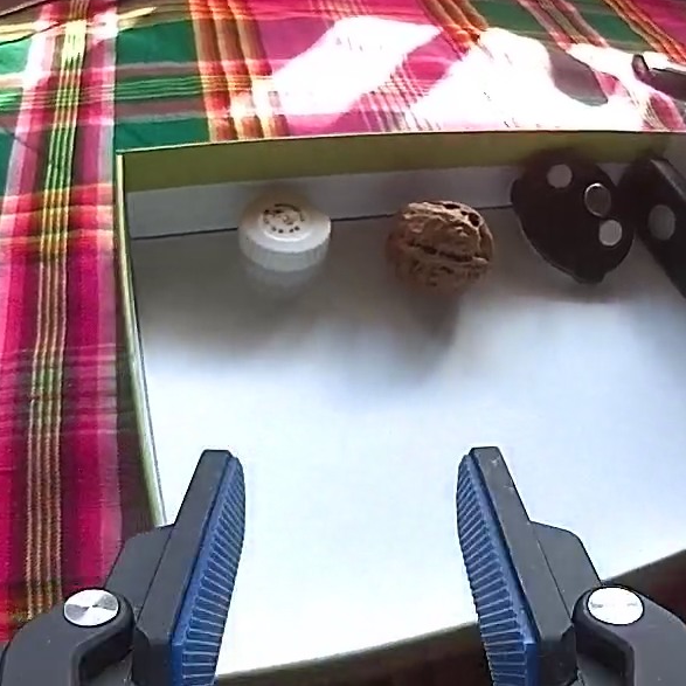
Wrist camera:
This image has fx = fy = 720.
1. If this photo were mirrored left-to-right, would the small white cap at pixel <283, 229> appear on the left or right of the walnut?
right
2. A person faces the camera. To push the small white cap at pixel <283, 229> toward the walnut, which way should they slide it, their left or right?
left
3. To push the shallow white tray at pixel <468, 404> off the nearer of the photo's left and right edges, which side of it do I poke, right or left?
left
